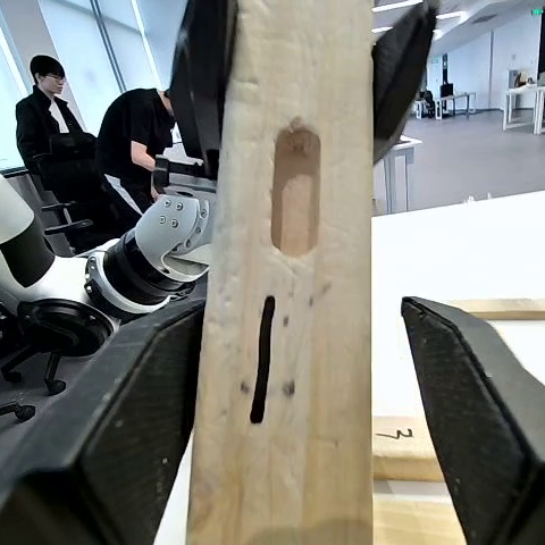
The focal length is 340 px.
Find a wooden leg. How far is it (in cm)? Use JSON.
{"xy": [281, 466], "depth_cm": 7.3}
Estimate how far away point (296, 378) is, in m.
0.076
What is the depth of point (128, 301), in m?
0.278
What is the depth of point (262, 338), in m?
0.077
